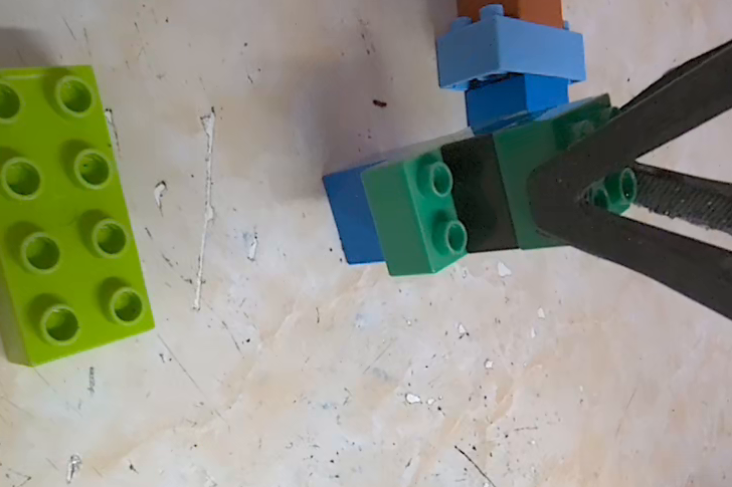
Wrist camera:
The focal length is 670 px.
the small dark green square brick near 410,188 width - 2 centimeters
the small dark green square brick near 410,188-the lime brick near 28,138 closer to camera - The lime brick
